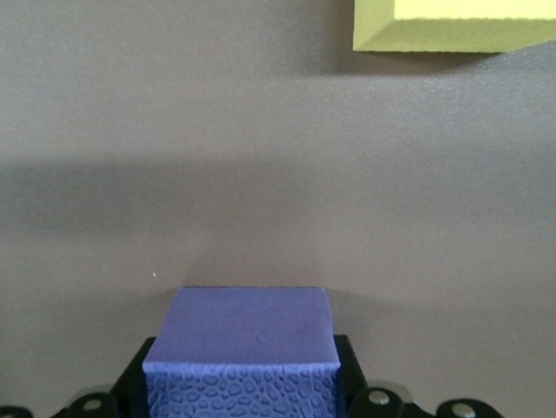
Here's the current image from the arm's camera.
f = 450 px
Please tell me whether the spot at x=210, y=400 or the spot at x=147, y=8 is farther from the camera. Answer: Probably the spot at x=147, y=8.
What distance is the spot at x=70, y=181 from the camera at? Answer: That's 17.8 cm.
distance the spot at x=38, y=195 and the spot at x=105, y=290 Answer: approx 4.7 cm
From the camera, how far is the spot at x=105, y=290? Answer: That's 18.7 cm.
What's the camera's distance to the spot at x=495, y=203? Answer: I'd estimate 18.3 cm.
